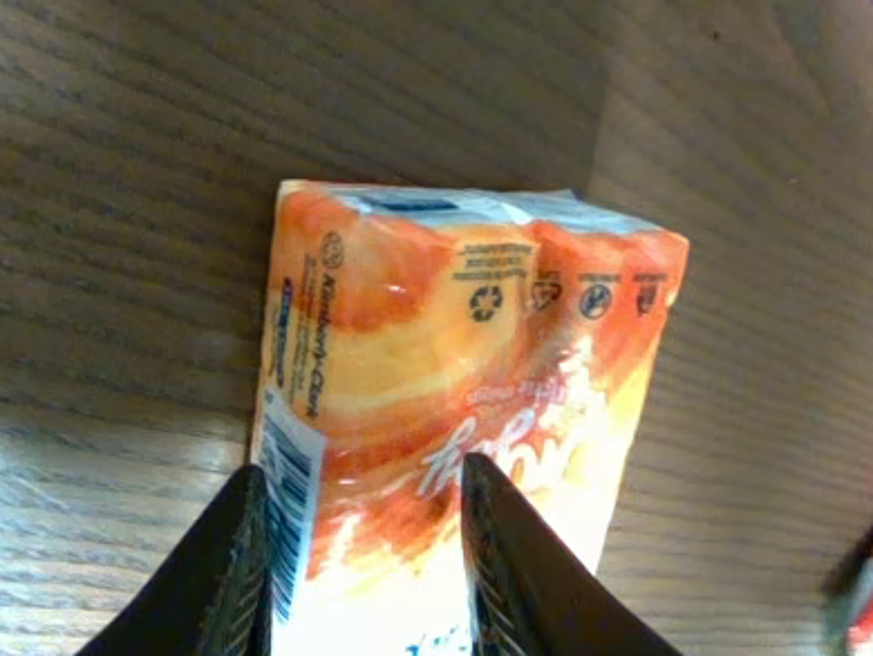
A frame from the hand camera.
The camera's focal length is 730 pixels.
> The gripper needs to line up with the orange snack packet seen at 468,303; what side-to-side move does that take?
right: 1.4 centimetres
